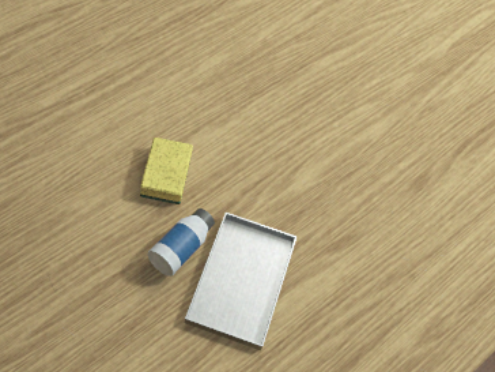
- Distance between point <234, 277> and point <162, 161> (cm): 18.7
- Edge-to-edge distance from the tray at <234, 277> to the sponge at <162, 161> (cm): 6.2
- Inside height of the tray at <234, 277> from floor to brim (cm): 1.2
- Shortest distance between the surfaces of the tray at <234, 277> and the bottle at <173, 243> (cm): 0.9
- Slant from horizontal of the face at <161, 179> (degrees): 0
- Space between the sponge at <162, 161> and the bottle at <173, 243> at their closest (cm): 3.0
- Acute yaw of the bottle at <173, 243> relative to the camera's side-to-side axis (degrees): 53
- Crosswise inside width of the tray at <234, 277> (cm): 9.6
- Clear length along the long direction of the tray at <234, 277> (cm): 16.0
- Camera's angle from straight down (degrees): 35
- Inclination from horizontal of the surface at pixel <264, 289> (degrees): 0
